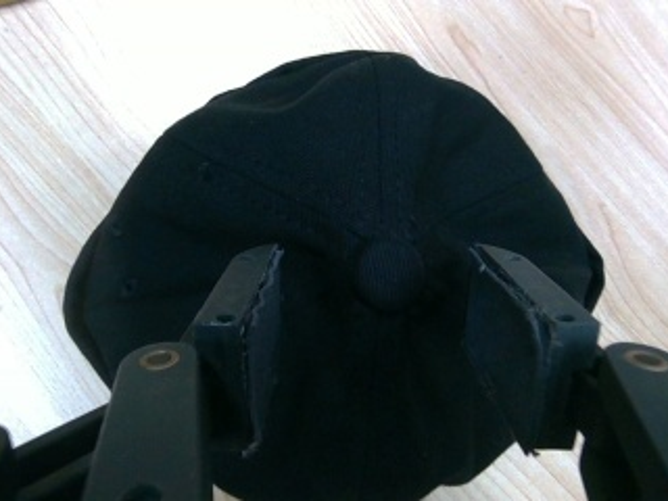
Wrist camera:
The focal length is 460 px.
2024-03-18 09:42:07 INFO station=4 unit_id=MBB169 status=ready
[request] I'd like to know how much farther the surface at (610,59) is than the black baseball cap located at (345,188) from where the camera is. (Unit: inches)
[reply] about 4.5 inches
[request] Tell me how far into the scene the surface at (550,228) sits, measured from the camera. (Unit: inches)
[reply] about 5.3 inches
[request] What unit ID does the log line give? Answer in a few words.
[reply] MBB169
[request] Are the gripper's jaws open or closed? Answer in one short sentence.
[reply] The gripper's jaws are open, with a gap between them.
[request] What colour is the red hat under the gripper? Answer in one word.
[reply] Black
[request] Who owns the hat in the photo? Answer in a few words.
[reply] Can't tell from the photo.
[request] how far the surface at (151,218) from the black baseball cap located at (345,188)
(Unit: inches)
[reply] about 2.2 inches
